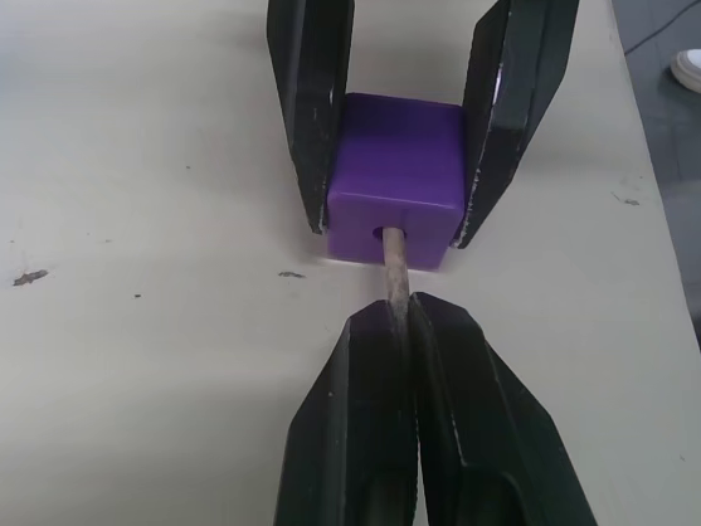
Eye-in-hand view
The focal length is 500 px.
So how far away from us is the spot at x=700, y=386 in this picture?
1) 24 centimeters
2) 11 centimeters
2
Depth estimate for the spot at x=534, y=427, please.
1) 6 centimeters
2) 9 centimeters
1
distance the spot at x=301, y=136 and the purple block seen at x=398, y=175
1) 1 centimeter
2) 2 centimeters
2
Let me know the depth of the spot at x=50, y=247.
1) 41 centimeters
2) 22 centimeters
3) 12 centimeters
3
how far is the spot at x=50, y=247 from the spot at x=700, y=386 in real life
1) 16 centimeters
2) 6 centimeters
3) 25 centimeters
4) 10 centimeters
1
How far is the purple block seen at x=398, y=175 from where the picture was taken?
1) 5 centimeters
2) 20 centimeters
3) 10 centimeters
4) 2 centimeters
3
